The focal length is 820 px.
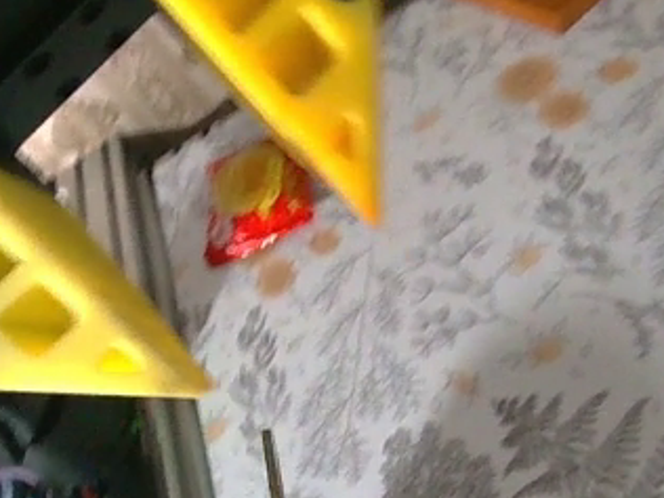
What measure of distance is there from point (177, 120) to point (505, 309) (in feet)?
1.34

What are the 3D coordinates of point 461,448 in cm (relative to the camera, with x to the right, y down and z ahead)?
(6.2, 9.6, 40.2)

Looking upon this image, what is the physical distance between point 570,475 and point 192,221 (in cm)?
33.5

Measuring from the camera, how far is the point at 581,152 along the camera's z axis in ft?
1.55

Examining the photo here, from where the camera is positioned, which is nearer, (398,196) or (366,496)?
(366,496)

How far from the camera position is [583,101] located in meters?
0.49

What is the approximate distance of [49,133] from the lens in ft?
2.33

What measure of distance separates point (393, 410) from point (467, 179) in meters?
0.15

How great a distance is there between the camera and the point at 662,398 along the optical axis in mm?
372

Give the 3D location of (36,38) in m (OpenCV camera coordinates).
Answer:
(-0.060, -0.043, 0.163)

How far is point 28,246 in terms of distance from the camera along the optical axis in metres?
0.13

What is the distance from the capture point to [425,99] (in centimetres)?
56.1

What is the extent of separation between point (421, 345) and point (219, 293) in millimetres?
159

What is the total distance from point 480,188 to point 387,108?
0.12 m

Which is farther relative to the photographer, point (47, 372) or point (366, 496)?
point (366, 496)

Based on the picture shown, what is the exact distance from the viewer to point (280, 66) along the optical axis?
0.13 m

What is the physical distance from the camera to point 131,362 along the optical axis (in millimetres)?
133

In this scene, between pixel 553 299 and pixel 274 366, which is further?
pixel 274 366

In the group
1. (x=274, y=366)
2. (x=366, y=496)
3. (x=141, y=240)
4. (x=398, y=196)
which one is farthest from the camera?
(x=141, y=240)

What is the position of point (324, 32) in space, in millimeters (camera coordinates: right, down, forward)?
(-1, -35, 133)

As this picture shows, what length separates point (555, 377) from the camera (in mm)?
402

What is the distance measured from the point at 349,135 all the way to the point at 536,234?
33.7 centimetres

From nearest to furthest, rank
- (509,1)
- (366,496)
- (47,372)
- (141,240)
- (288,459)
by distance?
(47,372) < (366,496) < (288,459) < (509,1) < (141,240)
